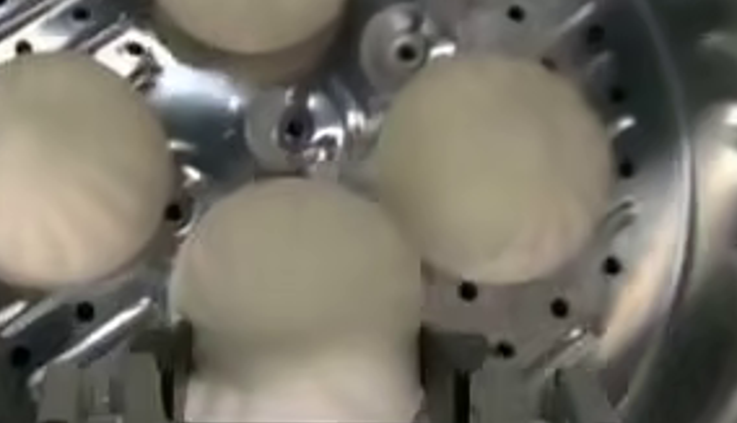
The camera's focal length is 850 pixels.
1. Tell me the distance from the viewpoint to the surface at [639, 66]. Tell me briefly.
It's roughly 29.7 centimetres from the lens.
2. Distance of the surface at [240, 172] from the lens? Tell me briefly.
29.3 centimetres or so.
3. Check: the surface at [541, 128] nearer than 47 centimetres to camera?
Yes.
